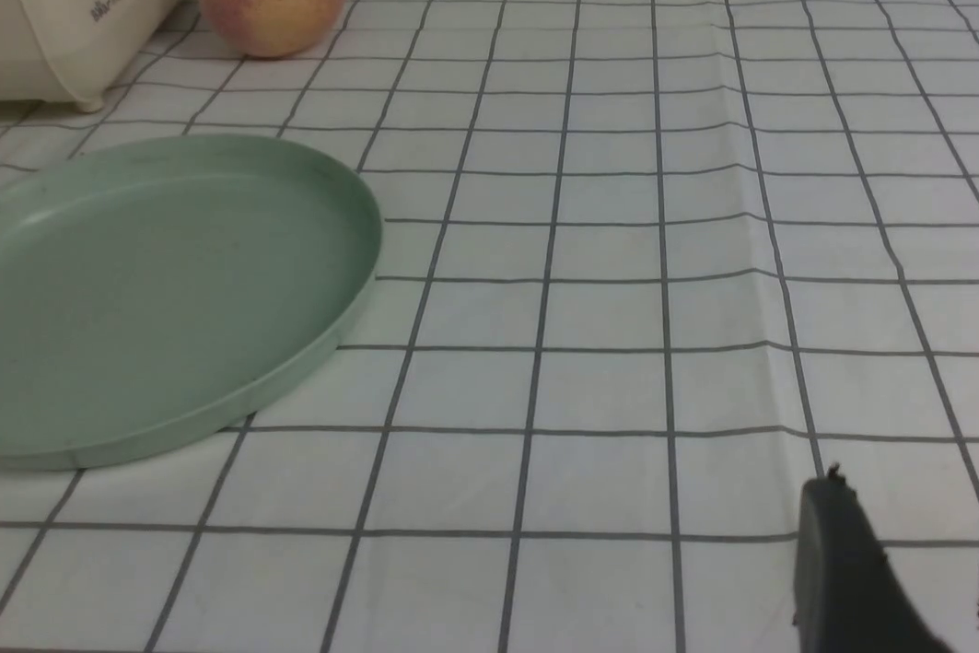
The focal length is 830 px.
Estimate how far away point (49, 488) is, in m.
0.269
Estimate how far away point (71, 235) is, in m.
0.360
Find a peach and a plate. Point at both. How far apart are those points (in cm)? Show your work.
Peach: pixel (273, 23), depth ≈ 46.4 cm
Plate: pixel (187, 246), depth ≈ 35.4 cm
Gap across the image ≈ 13.5 cm
Depth gap = 46.4 - 35.4 = 11.0 cm
Distance = √(gap across the image² + depth gap²) = √(13.5² + 11.0²) = 17.4 cm
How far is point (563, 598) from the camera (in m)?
0.237
